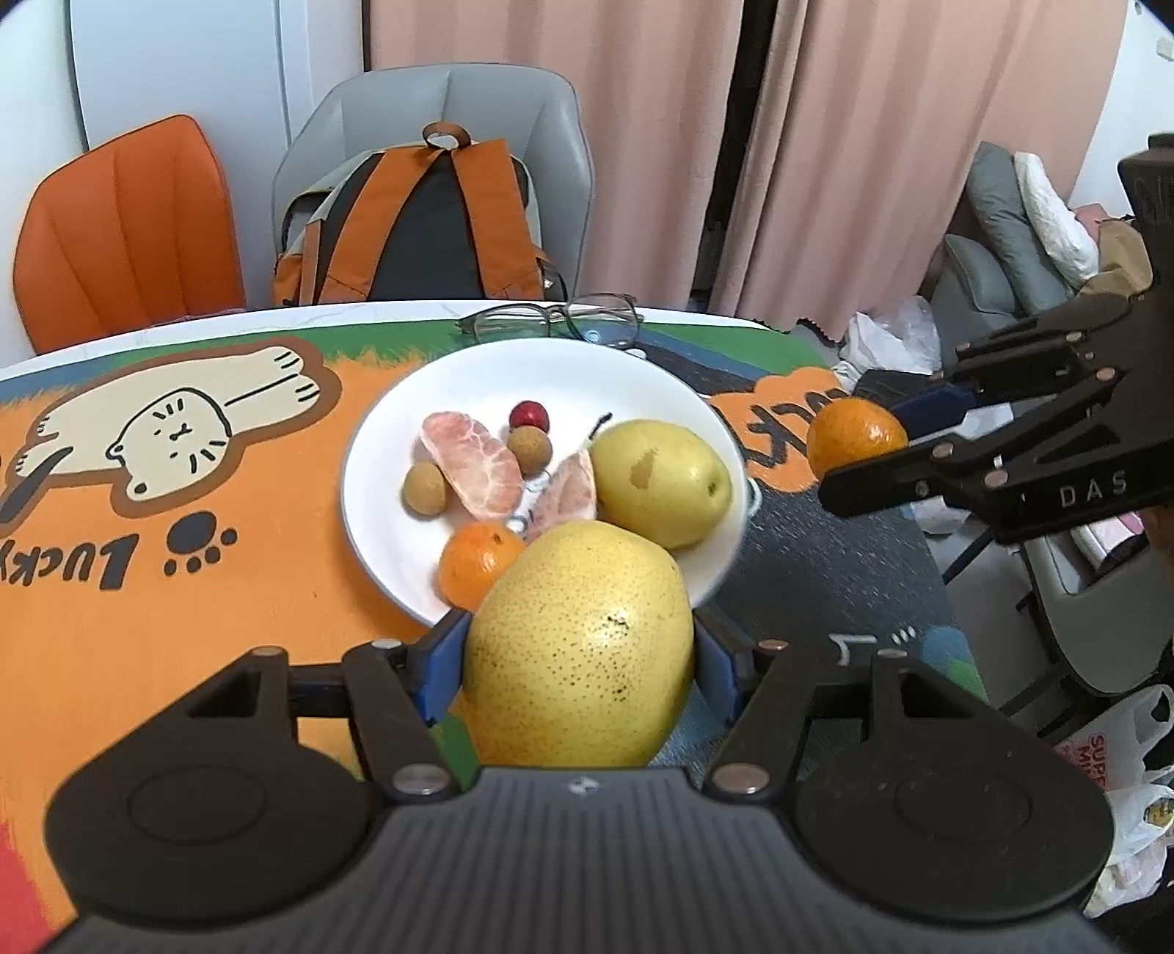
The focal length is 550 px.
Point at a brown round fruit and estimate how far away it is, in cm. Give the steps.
Pixel: (425, 488)
Opposite edges: (425, 461), (425, 516)
Size in pixels = 516 - 461 = 55 px
Physical size: about 2.8 cm
Distance = focal length * physical size / size in pixels = 550 * 2.8 / 55 = 28.0 cm
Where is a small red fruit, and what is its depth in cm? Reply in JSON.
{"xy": [527, 415], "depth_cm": 30.5}
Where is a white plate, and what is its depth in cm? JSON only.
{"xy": [580, 382], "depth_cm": 33.3}
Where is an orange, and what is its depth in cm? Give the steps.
Pixel: (475, 558)
Opposite edges: (444, 598), (502, 523)
Size in pixels = sqrt((502 - 444)^2 + (598 - 523)^2) = 95 px
Physical size: about 4.2 cm
Distance = focal length * physical size / size in pixels = 550 * 4.2 / 95 = 24.3 cm
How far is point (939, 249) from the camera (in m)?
1.50
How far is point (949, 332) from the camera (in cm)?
147.7
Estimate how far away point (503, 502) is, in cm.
26.4
